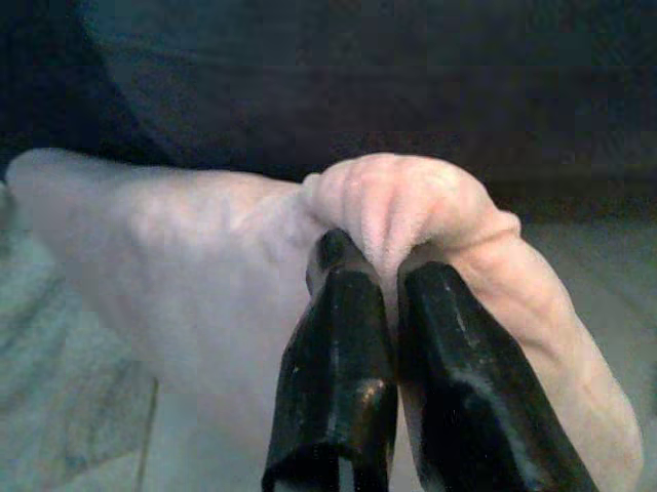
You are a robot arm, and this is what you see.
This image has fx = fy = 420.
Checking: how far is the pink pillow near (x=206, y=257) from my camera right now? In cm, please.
18.9 centimeters.
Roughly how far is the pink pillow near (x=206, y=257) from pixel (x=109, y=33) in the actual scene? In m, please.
0.122 meters.
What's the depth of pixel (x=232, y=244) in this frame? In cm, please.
17.4 centimeters.
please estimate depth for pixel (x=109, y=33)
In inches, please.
7.9 inches.
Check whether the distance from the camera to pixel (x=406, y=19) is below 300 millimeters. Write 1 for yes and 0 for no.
1
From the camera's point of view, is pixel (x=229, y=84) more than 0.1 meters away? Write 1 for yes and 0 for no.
1
